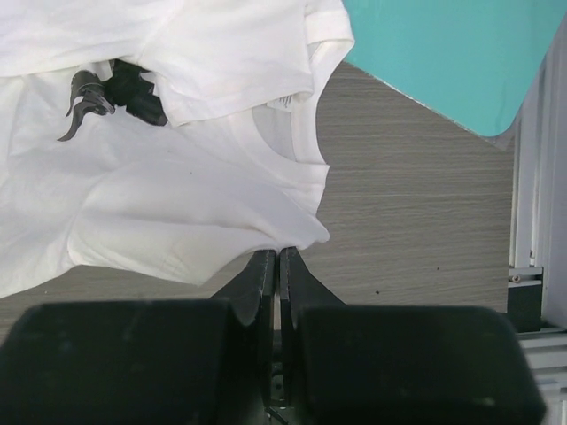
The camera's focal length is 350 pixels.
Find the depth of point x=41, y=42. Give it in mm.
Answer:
Looks like 334 millimetres.
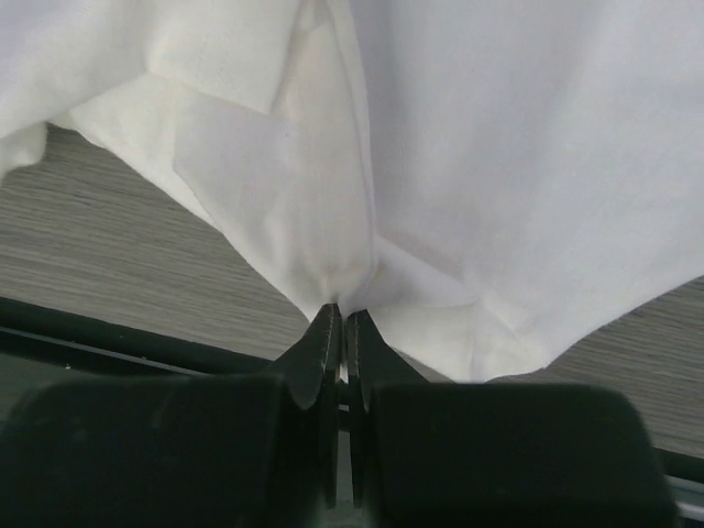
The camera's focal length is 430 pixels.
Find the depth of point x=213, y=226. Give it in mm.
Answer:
Looks like 158 millimetres.
